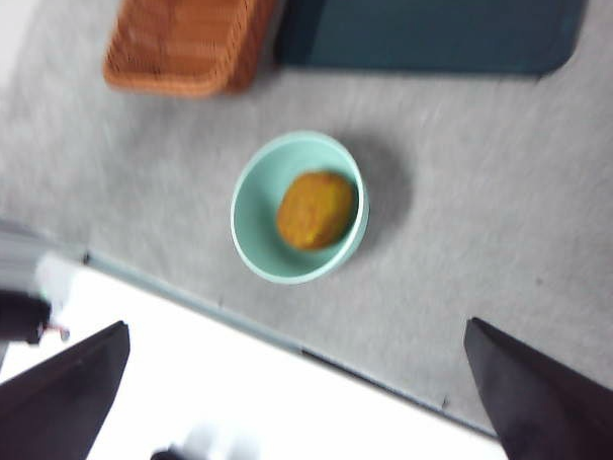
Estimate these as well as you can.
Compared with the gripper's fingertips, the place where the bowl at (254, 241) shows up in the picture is higher.
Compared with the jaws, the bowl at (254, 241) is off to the left.
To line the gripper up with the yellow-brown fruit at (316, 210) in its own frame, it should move 1.4cm right and 4.8cm down.
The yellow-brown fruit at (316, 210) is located 23.9cm from the end effector's fingertips.
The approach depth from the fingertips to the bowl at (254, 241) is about 24.9cm.
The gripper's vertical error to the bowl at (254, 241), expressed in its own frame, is 8.1cm down.
